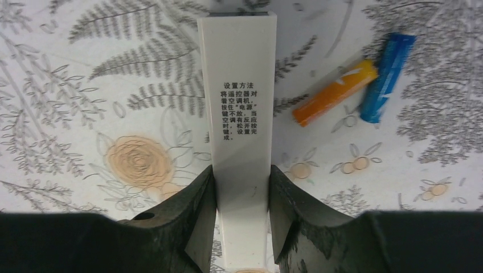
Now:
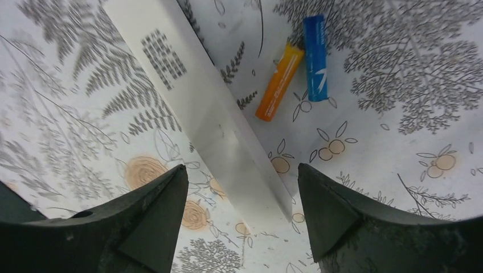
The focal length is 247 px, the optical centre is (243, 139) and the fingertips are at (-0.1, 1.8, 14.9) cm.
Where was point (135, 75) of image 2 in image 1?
[156, 34]
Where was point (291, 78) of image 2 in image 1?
[352, 94]
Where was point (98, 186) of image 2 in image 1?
[60, 160]
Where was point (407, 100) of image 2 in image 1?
[438, 135]
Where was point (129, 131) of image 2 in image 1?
[128, 103]
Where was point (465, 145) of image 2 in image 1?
[459, 179]
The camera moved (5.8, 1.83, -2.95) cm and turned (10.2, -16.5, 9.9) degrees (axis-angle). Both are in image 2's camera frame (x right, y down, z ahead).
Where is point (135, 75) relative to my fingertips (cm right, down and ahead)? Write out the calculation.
Same point in image 1: (156, 34)
Lens distortion: small
With the camera's turn undone = (156, 34) rotated by (-10.2, 16.5, -9.9) degrees = (222, 96)
Parallax in x = 222 - 135 = 87 px
Pixels from centre = 222 - 243 = -21 px
Depth = (focal length * move right - pixels from centre * move ahead) / parallax = (247 * 5.8 - (-21) * (-2.95)) / 87 = (1432.6 - 61.95) / 87 = 1370.65 / 87 = 15.8 cm
Right of the camera = (x - centre x) * depth / focal length = (135 - 243) * 15.8 / 247 = -6.9 cm
Down from the camera = (y - centre y) * depth / focal length = (75 - 139) * 15.8 / 247 = -4.1 cm
Offset = (right, down, depth) - fingertips = (-6.9, -4.1, 15.8) - (-0.1, 1.8, 14.9) = (-6.8, -5.9, 0.9) cm
Would the fingertips close on that exact spot? no
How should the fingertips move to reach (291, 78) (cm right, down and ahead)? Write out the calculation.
Same point in image 1: (352, 94)
Lens distortion: small
With the camera's turn undone = (352, 94) rotated by (-10.2, 16.5, -9.9) degrees = (440, 107)
Parallax in x = 440 - 291 = 149 px
Pixels from centre = 440 - 243 = 197 px
Depth = (focal length * move right - pixels from centre * move ahead) / parallax = (247 * 5.8 - 197 * (-2.95)) / 149 = (1432.6 - (-581.15)) / 149 = 2013.75 / 149 = 13.5 cm
Right of the camera = (x - centre x) * depth / focal length = (291 - 243) * 13.5 / 247 = 2.6 cm
Down from the camera = (y - centre y) * depth / focal length = (78 - 139) * 13.5 / 247 = -3.3 cm
Offset = (right, down, depth) - fingertips = (2.6, -3.3, 13.5) - (-0.1, 1.8, 14.9) = (2.7, -5.1, -1.4) cm
Would the fingertips close on that exact spot? no
